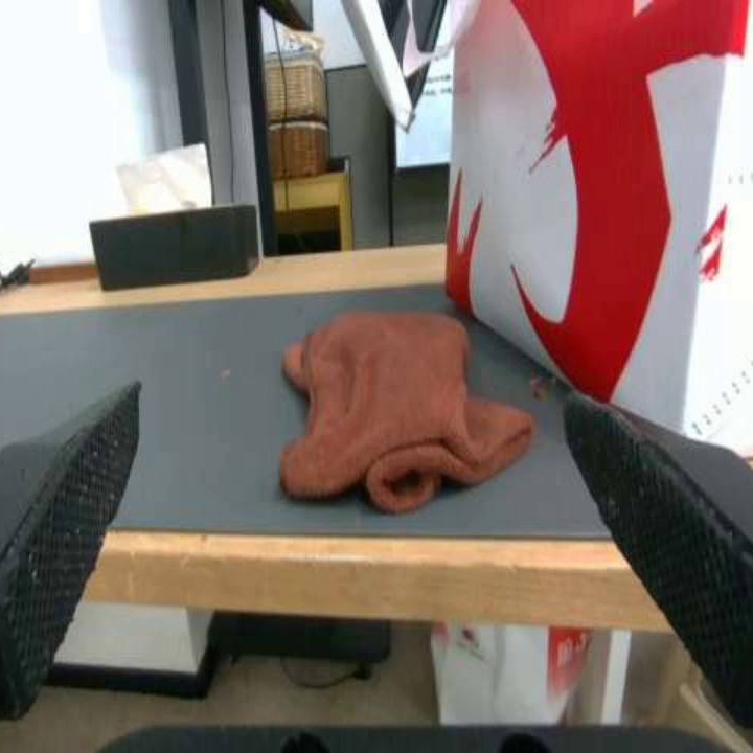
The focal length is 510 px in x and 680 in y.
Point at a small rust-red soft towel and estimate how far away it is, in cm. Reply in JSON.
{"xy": [397, 425], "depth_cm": 23.2}
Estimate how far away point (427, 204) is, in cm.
263.3
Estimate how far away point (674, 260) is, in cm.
22.1
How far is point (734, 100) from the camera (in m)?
0.196
